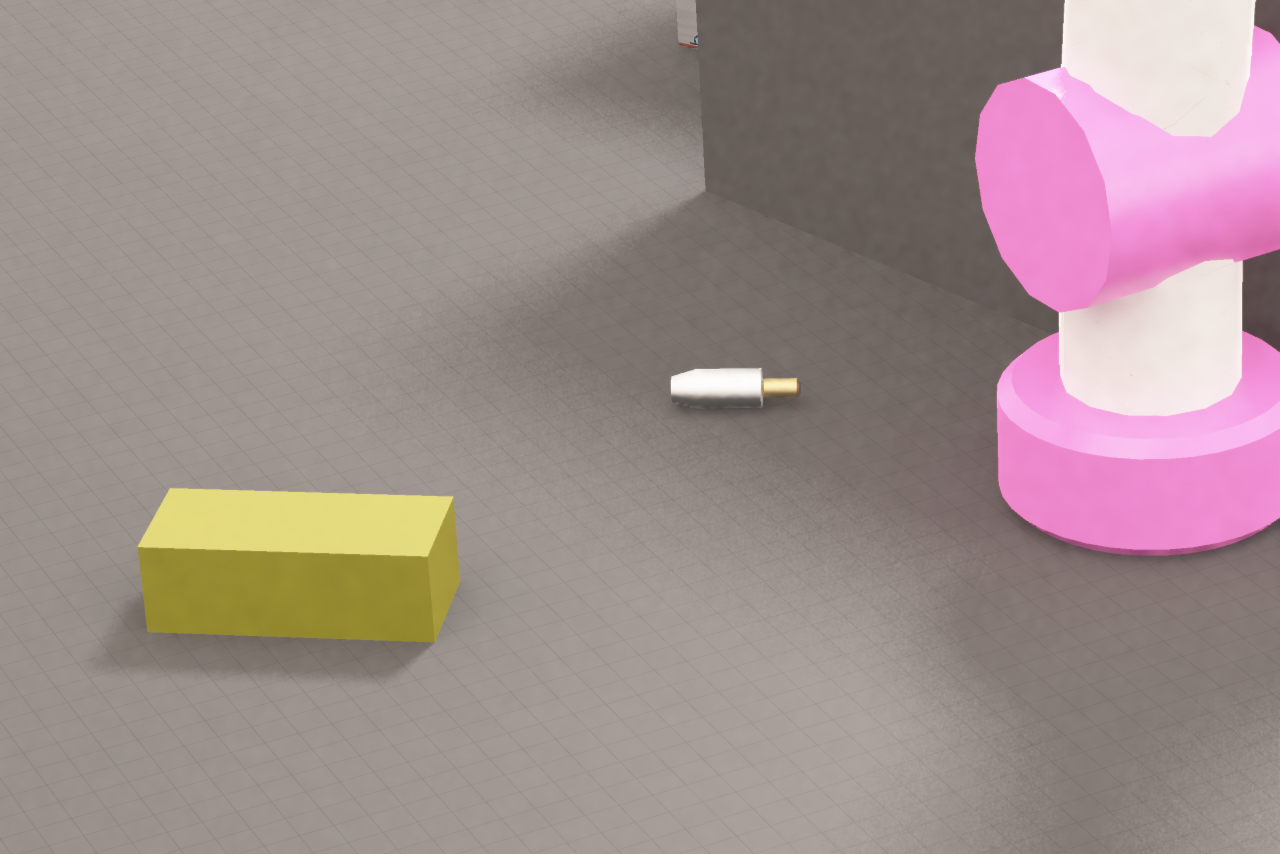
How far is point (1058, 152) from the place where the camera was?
1.158 meters

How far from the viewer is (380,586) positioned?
1170 millimetres

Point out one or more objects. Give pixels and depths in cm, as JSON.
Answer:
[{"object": "plug", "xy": [729, 388], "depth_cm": 128.1}]

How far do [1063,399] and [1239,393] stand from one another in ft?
0.154

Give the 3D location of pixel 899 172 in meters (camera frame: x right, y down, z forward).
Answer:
(0.078, -0.077, 1.350)

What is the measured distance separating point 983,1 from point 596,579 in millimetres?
219

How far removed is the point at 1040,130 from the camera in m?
1.163

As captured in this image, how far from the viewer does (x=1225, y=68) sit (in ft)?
3.775

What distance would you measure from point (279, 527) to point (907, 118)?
263mm

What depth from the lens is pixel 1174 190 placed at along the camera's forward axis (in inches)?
45.39

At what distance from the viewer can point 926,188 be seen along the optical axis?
1.343 meters

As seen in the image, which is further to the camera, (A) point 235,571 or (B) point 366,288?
(B) point 366,288

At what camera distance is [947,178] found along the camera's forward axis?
133.3 cm

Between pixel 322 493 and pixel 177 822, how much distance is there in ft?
0.422

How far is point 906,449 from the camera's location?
4.131 ft

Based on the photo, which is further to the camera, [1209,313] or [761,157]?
[761,157]

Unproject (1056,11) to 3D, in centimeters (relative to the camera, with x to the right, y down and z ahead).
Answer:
(11.8, -11.8, 127.2)

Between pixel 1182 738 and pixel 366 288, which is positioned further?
pixel 366 288
